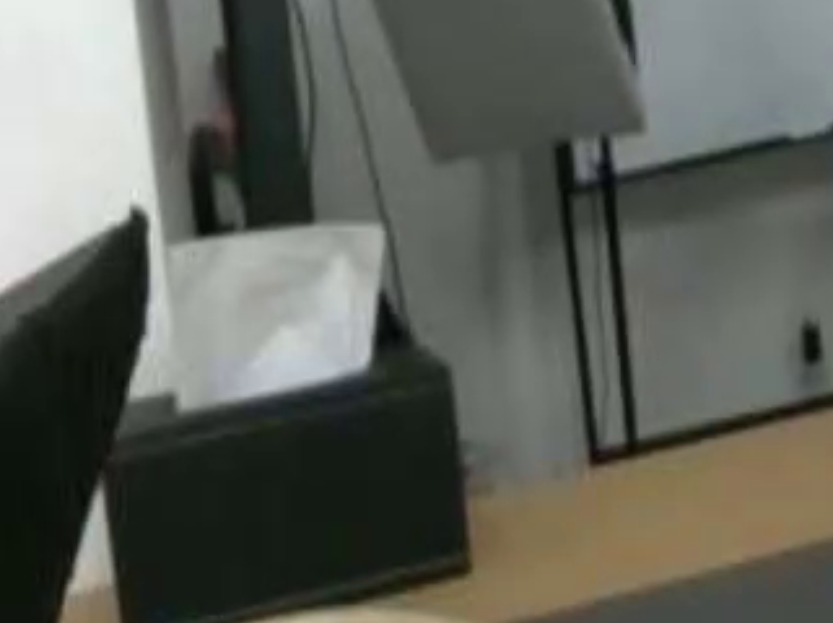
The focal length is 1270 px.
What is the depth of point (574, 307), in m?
3.08
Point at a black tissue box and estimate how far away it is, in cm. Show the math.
Position in the image: (315, 497)
Endpoints: (112, 538), (460, 453)
Apparent size = √((460 - 112)² + (538 - 453)²) = 358 px
True size ≈ 19.4 cm
Distance = focal length × true size / apparent size = 1270 × 19.4 / 358 = 68.8 cm
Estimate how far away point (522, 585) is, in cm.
69.8
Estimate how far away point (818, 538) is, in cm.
68.3
